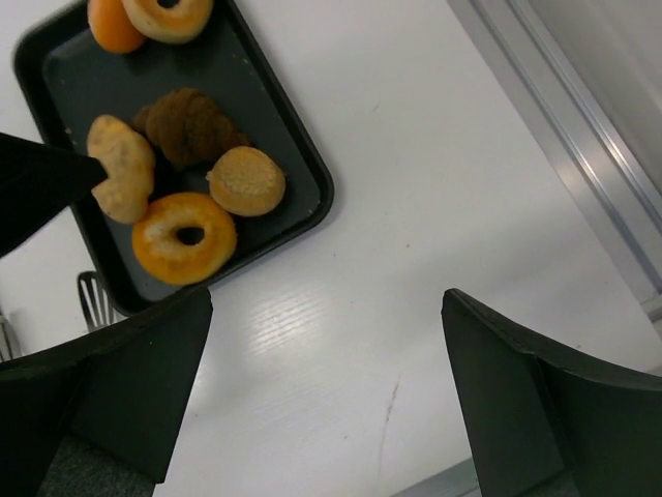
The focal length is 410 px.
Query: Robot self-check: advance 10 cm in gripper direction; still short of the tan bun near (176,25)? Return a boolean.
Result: true
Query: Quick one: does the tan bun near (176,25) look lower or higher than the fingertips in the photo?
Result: higher
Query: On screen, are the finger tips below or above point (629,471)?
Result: above
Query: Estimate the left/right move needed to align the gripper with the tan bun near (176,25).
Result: 15.5 cm to the left
